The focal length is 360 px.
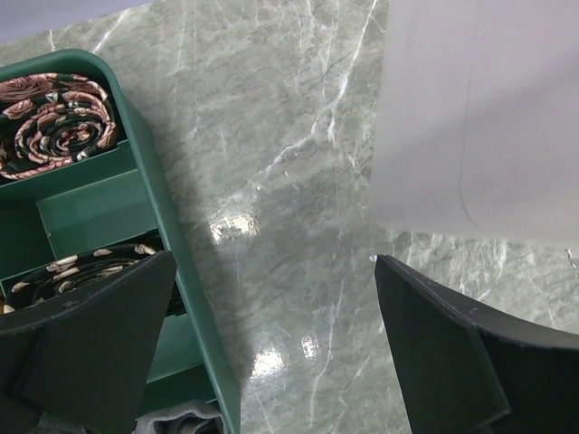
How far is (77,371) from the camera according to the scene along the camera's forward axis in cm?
8.2

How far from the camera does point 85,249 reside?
300 mm

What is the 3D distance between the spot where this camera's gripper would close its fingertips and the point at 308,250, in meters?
0.17

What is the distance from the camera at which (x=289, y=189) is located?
0.31 meters

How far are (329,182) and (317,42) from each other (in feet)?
0.41

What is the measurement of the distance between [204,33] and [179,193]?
0.468 ft

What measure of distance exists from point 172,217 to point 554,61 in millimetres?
237

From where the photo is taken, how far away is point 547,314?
32.6cm

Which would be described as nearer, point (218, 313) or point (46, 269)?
point (46, 269)

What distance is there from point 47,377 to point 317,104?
287 mm

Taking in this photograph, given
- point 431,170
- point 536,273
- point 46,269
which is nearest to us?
point 431,170

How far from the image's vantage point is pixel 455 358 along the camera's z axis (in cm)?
7.9

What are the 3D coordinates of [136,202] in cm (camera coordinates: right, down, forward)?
(-13.0, -1.4, 30.3)

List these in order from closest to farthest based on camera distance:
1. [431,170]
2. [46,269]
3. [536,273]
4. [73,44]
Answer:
[431,170], [46,269], [73,44], [536,273]

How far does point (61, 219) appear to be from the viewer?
0.30m

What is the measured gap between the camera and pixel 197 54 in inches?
12.11

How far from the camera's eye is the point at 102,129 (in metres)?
0.26

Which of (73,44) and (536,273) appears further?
(536,273)

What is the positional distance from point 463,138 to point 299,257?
0.18 metres

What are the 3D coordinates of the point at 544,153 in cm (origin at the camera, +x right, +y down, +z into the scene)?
(8.4, -2.2, 11.4)

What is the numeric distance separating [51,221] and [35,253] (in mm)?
34

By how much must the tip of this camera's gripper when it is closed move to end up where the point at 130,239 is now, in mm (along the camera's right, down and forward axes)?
(-100, -4, 88)

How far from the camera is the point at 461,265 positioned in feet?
1.05

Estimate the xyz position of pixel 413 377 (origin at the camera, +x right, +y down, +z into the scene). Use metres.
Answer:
(0.038, 0.047, 0.105)

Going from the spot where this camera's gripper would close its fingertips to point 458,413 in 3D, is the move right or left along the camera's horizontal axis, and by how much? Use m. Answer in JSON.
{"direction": "right", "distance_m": 0.044}

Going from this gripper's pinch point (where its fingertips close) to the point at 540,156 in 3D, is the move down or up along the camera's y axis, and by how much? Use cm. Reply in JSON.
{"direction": "up", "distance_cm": 3.8}

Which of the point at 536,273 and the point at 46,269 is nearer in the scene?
the point at 46,269
